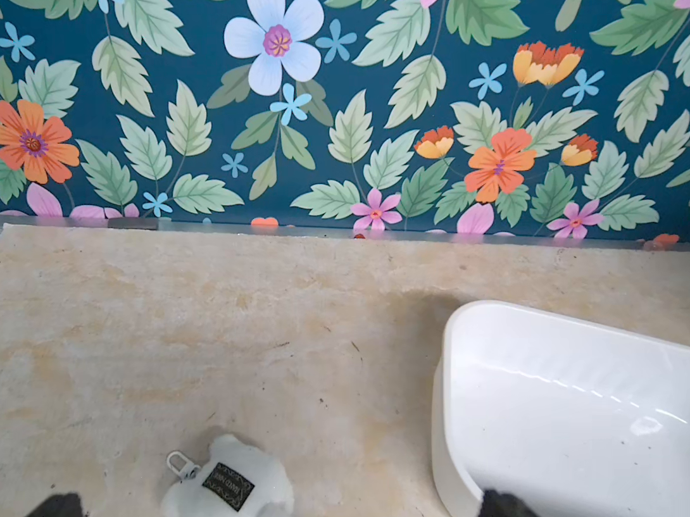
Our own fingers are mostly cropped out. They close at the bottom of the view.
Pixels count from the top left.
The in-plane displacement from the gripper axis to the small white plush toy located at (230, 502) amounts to 3.6 cm left and 14.0 cm down.
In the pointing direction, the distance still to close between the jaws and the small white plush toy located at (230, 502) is 10.6 cm.
